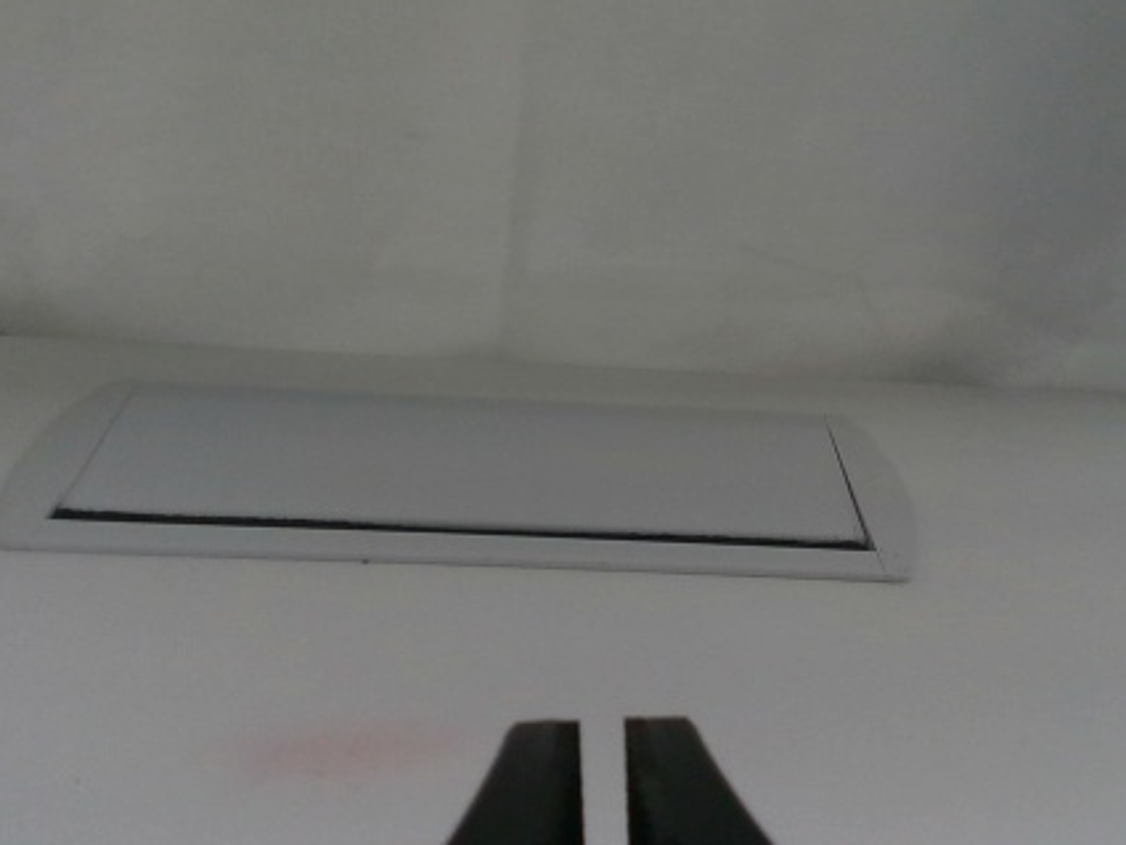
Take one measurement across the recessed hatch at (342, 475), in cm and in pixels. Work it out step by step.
Physical size ≈ 34.3 cm
Edges: (21, 464), (903, 495)
Apparent size = √((903 - 21)² + (495 - 464)²) = 883 px
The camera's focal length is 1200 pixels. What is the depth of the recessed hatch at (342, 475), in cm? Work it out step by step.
Depth = focal length · physical size / apparent size = 1200 · 34.3 / 883 = 46.6 cm
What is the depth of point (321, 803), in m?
0.327
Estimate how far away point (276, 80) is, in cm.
49.8
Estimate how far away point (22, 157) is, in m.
0.517
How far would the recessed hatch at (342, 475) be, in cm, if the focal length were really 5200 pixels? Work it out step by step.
Depth = focal length · physical size / apparent size = 5200 · 34.3 / 883 = 202.0 cm
